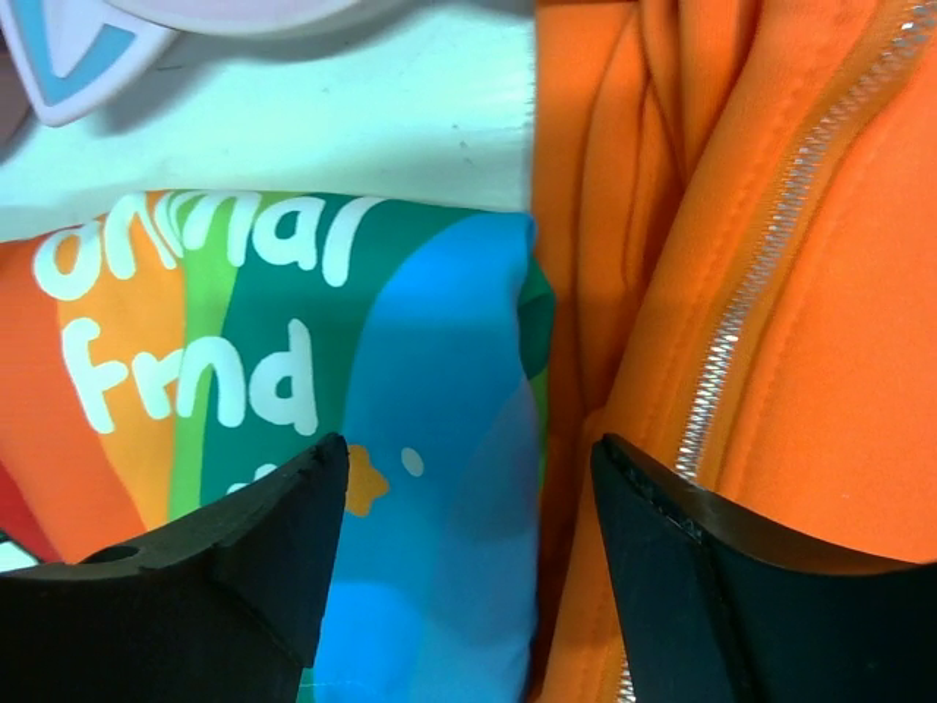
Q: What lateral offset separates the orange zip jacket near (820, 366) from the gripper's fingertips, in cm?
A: It comes to 8.1 cm to the right.
